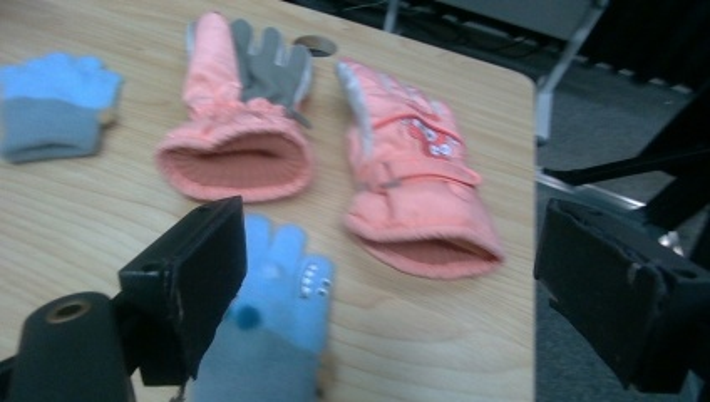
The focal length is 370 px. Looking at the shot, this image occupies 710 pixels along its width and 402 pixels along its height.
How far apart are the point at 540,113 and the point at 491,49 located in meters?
0.55

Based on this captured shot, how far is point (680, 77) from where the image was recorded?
1.73 metres

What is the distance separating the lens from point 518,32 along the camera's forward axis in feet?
6.07

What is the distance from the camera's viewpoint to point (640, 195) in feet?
4.13

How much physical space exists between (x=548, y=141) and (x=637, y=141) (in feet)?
1.41

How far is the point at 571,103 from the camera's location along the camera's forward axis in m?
1.61

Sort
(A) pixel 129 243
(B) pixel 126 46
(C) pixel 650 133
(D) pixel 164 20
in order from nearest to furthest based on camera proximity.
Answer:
(A) pixel 129 243, (B) pixel 126 46, (D) pixel 164 20, (C) pixel 650 133

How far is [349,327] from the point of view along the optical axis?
0.680 ft

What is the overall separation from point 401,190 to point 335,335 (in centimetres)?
9.3

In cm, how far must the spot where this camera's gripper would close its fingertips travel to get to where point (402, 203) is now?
10.7

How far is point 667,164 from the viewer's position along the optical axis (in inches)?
42.76

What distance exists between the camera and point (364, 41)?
17.02 inches

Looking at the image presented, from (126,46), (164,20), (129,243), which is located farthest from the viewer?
(164,20)

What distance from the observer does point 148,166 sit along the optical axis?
261mm

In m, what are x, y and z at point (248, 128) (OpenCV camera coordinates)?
(-0.063, -0.043, 0.216)

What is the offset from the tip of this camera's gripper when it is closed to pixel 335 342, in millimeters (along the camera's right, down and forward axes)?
(-19, 72, 88)

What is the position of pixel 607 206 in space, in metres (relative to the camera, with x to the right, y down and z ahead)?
(0.838, 0.021, 1.199)

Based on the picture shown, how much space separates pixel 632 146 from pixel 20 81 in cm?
182.1

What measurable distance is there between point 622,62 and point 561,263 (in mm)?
2217

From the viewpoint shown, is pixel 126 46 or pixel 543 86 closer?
pixel 126 46

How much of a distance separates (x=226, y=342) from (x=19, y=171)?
195mm

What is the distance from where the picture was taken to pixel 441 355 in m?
0.20

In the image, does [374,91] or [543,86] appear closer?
[374,91]

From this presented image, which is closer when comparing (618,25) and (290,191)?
(290,191)

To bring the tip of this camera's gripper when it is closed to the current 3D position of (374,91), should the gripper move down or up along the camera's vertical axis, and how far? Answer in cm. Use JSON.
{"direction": "up", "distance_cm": 8.9}

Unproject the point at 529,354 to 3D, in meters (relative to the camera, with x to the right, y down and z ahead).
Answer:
(0.103, 0.091, 0.213)

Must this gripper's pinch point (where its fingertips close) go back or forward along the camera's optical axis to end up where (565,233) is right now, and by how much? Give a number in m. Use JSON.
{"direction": "back", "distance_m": 0.032}
